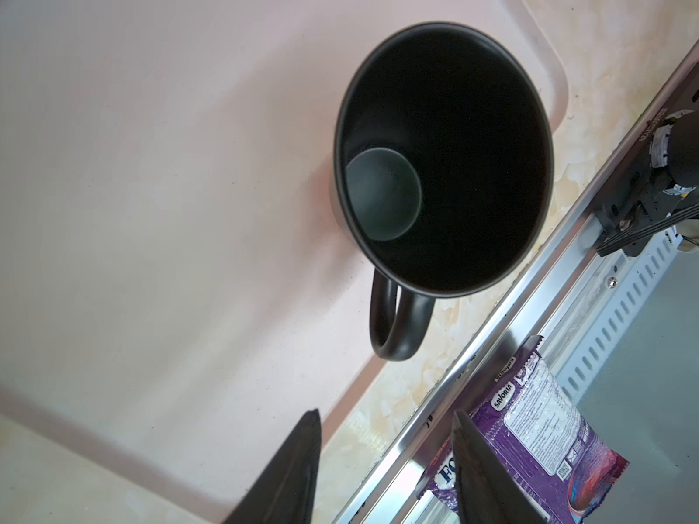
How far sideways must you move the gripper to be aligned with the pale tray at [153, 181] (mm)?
left: 128
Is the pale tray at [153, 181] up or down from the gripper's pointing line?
up
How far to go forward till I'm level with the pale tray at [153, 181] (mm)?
99
